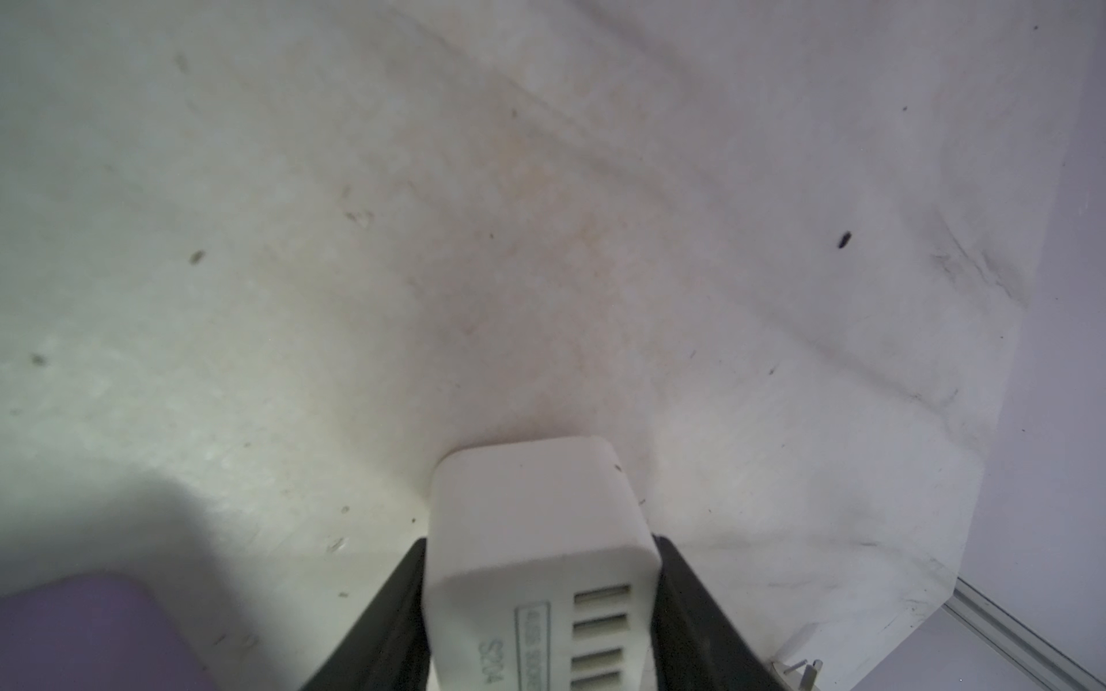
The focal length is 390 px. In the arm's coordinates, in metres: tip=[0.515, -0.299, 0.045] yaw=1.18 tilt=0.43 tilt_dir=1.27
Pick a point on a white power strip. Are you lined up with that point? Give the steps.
White power strip: at (539, 508)
Spot straight below the gripper: (546, 559)
Offset right in the picture ≈ -0.003 m
Offset up in the picture ≈ 0.020 m
Picture right, in the arm's axes = (cos(yaw), sin(yaw)) = (cos(1.18), sin(1.18)) = (0.381, 0.925)
Picture up, in the arm's axes = (-sin(yaw), cos(yaw)) = (-0.925, 0.381)
Move = offset right × picture right + offset up × picture up = -0.003 × (0.381, 0.925) + 0.020 × (-0.925, 0.381) = (-0.020, 0.005) m
Goal = tip + move = (0.515, -0.299) + (-0.020, 0.005) = (0.495, -0.294) m
Length of the move = √((-0.020)² + 0.005²) = 0.021 m
Lined up (within 0.02 m)? 0.021 ≥ 0.02, so no
